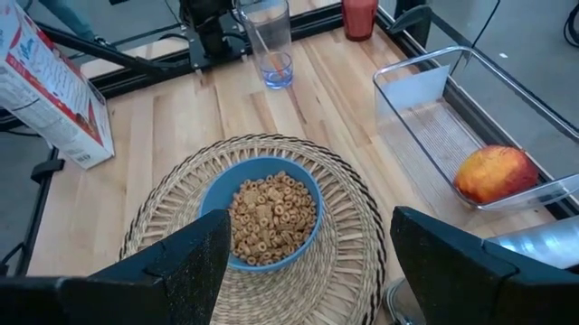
How far off is the spot at pixel (181, 142) from whoever took this picture?
543 millimetres
Is the spot at pixel (401, 234) at a shallower depth than the spot at pixel (48, 196)? Write 1 for yes and 0 for no.
1
Which one is more in the foreground, the spot at pixel (433, 292) or the spot at pixel (536, 205)?
The spot at pixel (433, 292)
